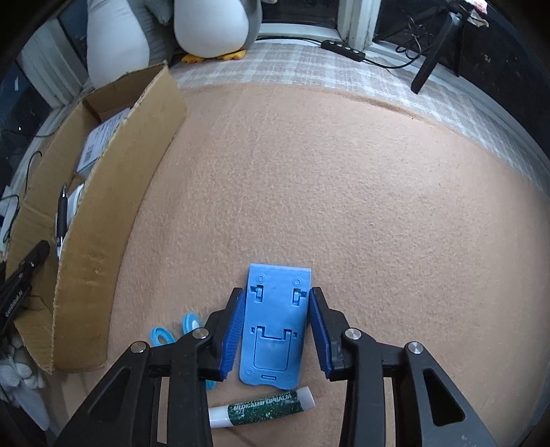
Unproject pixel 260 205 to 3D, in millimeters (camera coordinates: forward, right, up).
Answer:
(147, -11, 23)

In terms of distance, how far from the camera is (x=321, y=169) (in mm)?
153

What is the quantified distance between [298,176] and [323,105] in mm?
93

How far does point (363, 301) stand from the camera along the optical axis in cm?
12.5

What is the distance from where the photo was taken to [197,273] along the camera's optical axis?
13.5 centimetres

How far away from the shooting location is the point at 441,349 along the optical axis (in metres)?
0.109

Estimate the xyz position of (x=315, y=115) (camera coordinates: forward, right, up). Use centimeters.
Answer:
(17.1, 3.6, 11.5)

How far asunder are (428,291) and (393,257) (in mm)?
40

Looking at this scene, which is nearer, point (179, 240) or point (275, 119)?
point (179, 240)

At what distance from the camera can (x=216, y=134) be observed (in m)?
0.169

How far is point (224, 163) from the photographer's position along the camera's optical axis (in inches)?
6.24

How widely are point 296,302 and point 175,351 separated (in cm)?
7.4

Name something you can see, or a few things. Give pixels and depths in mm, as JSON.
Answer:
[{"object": "lip balm tube", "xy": [263, 409], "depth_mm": 95}, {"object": "desk", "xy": [344, 172], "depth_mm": 152}, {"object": "blue phone stand", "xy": [275, 327], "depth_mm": 117}]

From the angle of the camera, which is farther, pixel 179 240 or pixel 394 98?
pixel 394 98

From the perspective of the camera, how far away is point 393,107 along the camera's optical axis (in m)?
0.175

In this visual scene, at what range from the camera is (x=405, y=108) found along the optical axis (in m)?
0.176

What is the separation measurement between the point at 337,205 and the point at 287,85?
15.2 centimetres

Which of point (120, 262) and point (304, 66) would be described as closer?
point (120, 262)
